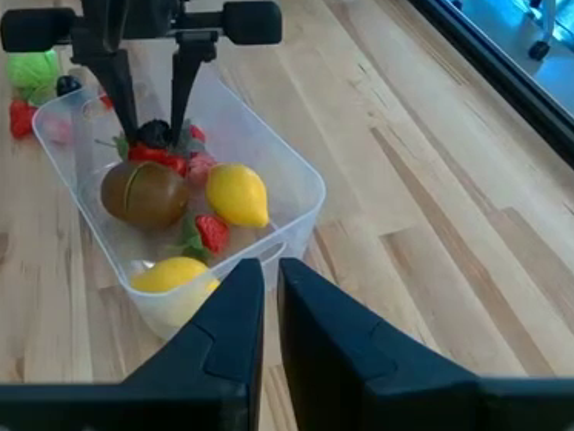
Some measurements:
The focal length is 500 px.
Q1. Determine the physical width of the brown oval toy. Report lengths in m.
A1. 0.063

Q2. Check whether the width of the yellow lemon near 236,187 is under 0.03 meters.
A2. No

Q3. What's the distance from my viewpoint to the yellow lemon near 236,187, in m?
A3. 0.331

